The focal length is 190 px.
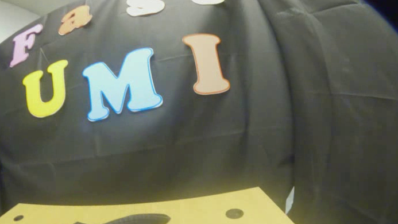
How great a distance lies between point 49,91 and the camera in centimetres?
70.8

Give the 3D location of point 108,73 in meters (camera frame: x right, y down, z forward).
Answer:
(-0.367, -0.204, 0.706)

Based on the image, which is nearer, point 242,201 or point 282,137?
point 242,201

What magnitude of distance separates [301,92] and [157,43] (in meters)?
0.620

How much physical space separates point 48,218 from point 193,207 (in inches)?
22.16

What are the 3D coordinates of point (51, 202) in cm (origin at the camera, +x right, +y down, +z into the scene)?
(-78.5, 50.5, 62.6)

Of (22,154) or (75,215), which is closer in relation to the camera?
(75,215)

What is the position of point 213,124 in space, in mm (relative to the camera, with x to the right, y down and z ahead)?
(58, 52, 734)

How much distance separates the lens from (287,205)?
708 millimetres

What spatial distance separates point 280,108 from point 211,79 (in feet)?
1.039

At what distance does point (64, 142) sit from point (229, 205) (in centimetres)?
76.8

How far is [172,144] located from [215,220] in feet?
1.197

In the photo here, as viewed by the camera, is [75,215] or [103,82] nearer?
[75,215]

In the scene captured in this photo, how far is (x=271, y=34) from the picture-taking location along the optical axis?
2.439 feet

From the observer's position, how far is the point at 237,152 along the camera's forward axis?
745 mm

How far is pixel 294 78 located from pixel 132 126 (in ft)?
2.285

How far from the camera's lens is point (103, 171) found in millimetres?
654

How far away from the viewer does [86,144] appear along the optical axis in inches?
26.47

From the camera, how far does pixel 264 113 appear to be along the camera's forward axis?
74.2cm

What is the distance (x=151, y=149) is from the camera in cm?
67.5

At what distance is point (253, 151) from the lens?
0.747m
